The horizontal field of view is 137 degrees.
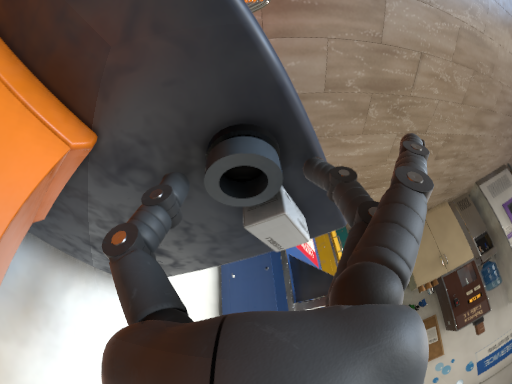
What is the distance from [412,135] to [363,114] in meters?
1.233

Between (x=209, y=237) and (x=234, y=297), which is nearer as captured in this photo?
(x=209, y=237)

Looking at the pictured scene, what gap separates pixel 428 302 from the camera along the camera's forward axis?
1.876m

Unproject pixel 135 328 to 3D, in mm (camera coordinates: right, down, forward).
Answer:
(-29, 33, 39)

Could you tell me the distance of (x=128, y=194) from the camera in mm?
162

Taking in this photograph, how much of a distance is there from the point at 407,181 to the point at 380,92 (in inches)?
50.04

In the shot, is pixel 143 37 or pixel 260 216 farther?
pixel 260 216

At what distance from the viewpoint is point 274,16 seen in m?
0.697

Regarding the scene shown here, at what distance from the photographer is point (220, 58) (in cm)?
9.1

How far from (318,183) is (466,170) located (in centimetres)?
280.9

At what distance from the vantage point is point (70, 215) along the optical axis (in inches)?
7.04

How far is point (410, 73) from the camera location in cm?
87.8

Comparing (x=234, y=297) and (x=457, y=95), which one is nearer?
(x=234, y=297)

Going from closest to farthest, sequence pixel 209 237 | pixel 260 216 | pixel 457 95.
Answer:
pixel 260 216
pixel 209 237
pixel 457 95

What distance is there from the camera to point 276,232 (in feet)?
0.561

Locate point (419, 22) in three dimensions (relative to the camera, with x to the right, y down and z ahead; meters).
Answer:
(0.853, -0.884, 0.629)

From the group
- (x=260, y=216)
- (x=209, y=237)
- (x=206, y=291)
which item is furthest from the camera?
(x=206, y=291)

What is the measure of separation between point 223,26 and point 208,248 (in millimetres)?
228

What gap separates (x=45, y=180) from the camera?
0.260 ft

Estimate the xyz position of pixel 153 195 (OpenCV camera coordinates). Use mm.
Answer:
(-56, 2, 108)

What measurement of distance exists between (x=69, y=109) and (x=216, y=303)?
2.179 feet

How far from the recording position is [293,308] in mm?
506

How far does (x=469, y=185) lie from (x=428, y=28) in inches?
95.02
